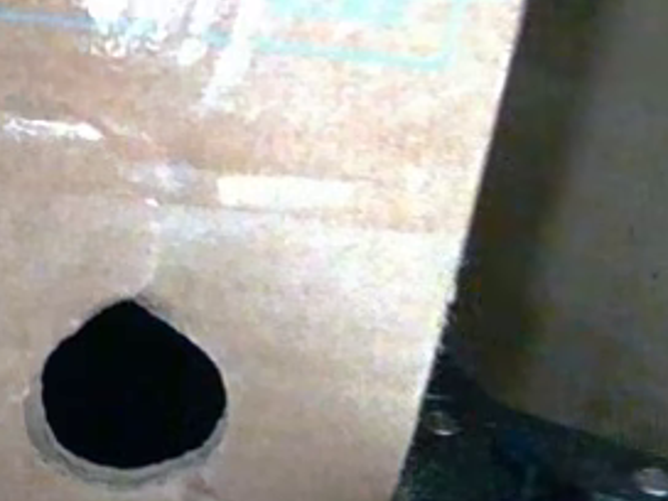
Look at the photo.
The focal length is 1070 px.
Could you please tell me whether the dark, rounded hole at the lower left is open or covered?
It appears open.
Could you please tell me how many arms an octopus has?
An octopus has eight arms.
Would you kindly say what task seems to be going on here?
The camera seems to be held close to a brown, cardboard-like surface, perhaps to handle it, but the exact task isn't clear.
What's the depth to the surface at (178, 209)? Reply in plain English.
Approximately 10 cm.
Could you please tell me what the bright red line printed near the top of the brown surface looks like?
The line near the top is actually pale teal or green rather than bright red.
